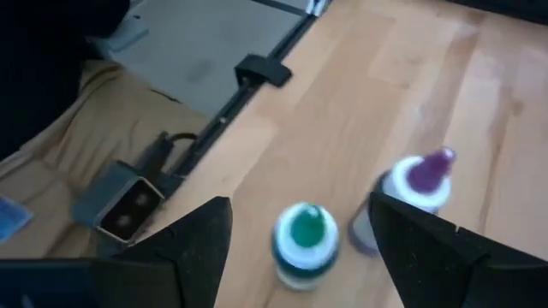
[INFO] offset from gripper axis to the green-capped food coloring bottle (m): right by 0.000; down by 0.014
